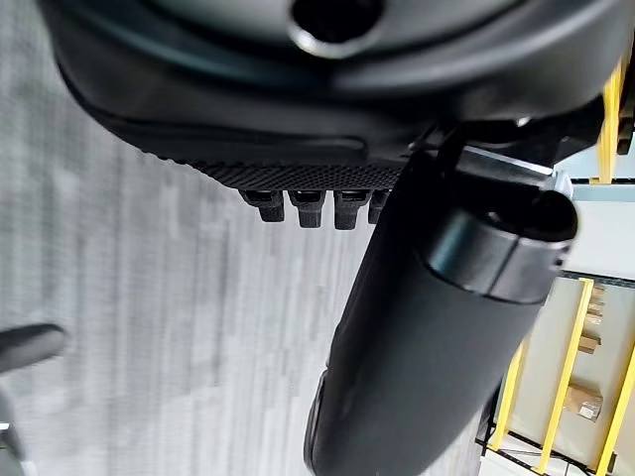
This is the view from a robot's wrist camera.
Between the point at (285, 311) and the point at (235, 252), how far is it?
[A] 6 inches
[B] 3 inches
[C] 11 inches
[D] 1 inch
[C] 11 inches
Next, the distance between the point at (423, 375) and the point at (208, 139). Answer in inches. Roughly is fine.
3 inches
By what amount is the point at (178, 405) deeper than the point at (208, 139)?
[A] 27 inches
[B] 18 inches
[A] 27 inches
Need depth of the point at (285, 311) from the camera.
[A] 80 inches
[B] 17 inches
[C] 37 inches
[C] 37 inches
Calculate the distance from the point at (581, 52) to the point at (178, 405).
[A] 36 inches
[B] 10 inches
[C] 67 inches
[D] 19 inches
[A] 36 inches
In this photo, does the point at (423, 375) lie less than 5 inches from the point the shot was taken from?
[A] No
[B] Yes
[B] Yes
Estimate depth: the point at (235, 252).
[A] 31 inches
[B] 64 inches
[A] 31 inches
